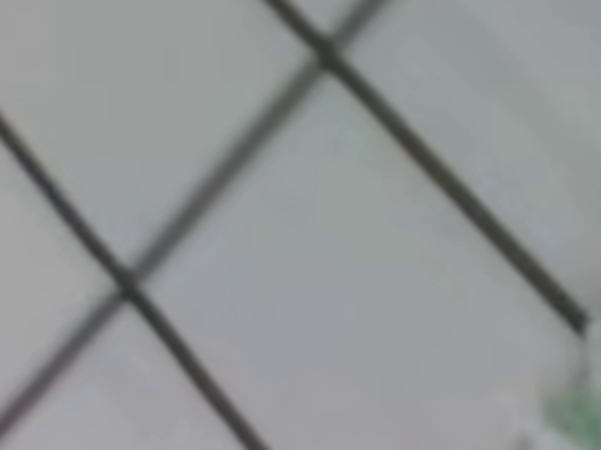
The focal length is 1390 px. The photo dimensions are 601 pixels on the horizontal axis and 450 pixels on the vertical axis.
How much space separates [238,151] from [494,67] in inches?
1.29

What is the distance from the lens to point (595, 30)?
0.153m

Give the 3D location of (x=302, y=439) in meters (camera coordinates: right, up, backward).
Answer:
(0.000, -0.025, -0.166)

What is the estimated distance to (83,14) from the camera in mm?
177

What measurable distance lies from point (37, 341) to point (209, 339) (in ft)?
0.081

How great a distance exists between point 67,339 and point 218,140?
0.033 meters

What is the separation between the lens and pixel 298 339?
0.166 m

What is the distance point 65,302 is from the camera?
0.178 meters

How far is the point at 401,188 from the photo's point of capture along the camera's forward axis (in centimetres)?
16.1

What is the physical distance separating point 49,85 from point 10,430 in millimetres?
45

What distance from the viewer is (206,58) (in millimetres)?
171

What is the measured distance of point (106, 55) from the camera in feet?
0.576

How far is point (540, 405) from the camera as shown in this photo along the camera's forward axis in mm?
156

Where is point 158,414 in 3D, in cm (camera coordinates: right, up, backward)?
(-1.8, -2.3, -17.3)

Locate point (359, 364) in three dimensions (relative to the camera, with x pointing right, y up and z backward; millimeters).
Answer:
(7, -16, -163)

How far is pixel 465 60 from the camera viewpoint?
160mm

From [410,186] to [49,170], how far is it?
0.049 m
